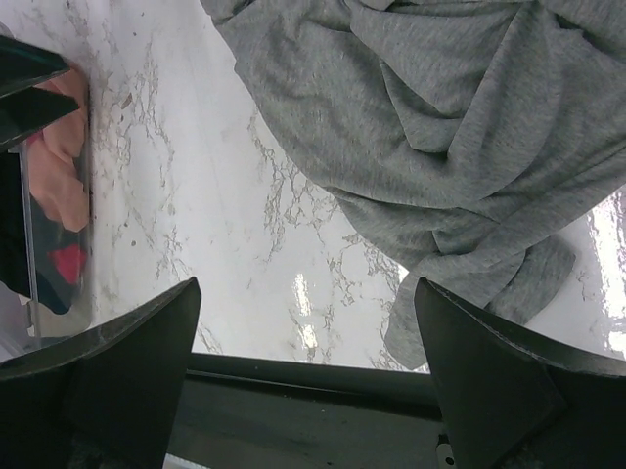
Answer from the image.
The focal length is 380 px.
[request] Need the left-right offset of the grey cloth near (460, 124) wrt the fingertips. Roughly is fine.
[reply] right 82 mm
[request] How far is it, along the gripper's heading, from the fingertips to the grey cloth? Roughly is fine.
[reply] 95 mm
